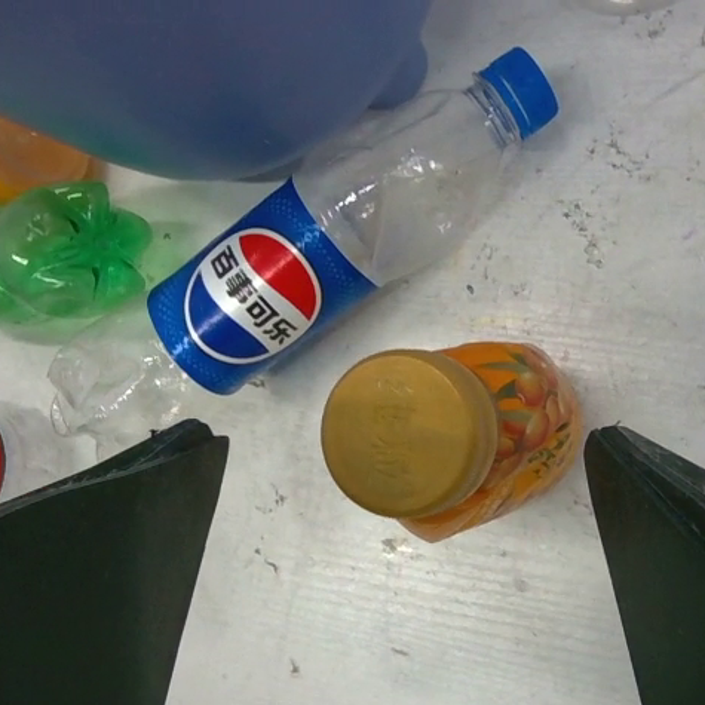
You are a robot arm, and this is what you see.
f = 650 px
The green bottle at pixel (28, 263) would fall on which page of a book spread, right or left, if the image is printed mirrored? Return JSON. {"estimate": "right"}
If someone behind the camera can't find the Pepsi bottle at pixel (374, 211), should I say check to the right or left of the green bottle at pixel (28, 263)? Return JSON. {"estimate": "right"}
